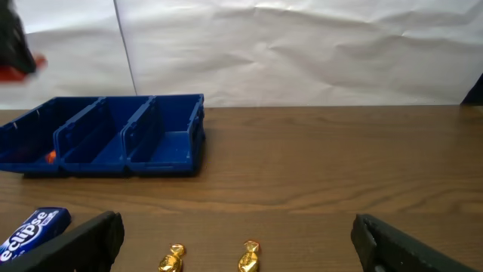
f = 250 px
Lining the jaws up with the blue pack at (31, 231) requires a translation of 23.5 centimetres left and 14.7 centimetres down.
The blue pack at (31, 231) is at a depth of 27.4 centimetres.
